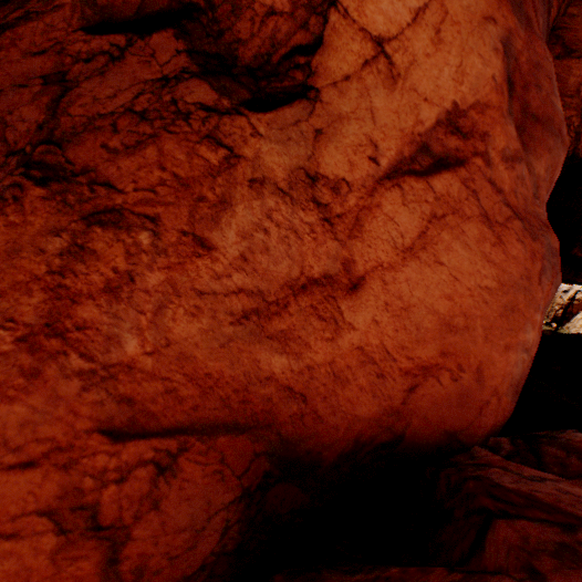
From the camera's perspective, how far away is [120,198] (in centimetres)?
524

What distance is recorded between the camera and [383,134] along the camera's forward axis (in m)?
6.72

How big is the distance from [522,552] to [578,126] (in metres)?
22.4

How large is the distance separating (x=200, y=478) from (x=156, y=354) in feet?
6.90

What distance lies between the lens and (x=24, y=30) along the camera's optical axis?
6.82 m

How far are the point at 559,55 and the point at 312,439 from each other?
22581 millimetres

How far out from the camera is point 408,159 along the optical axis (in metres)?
6.78

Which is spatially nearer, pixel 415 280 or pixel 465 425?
pixel 415 280

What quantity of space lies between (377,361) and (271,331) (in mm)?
2155

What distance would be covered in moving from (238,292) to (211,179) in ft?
6.20

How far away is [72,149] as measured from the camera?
210 inches

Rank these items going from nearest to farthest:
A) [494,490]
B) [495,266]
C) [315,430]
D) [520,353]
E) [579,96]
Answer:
[494,490] < [315,430] < [495,266] < [520,353] < [579,96]

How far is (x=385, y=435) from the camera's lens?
718cm

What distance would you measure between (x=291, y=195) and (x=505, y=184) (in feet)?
16.5

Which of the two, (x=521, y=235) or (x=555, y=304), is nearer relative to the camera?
(x=521, y=235)

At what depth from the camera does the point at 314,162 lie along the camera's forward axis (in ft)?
20.1

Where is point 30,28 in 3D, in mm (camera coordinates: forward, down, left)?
(6824, -5390, 5346)

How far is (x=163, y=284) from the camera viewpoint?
208 inches

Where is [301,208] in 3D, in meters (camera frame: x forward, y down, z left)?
(5.94, -1.41, -0.17)

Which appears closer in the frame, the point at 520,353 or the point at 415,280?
the point at 415,280

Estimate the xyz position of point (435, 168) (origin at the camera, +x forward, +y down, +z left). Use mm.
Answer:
(7017, -2431, -2837)

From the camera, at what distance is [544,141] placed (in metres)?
8.59

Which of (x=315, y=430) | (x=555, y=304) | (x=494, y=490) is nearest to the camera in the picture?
(x=494, y=490)
